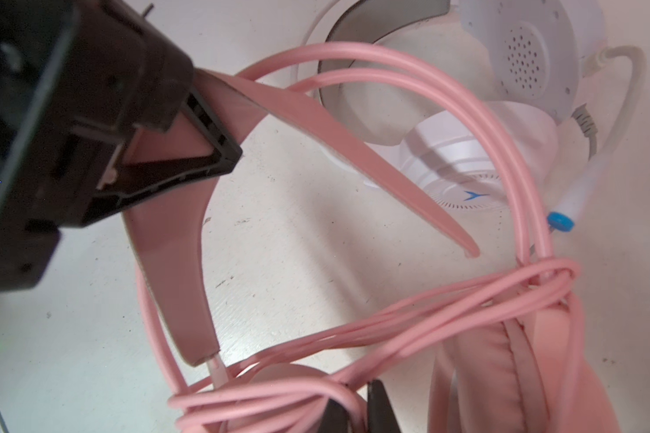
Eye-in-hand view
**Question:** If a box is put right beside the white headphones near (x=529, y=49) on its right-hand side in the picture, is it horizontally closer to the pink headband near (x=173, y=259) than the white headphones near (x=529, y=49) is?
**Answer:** no

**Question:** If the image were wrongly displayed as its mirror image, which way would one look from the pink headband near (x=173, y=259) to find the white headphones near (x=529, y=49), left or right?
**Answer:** left

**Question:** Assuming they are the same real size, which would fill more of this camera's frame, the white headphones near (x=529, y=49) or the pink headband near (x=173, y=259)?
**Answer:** the pink headband

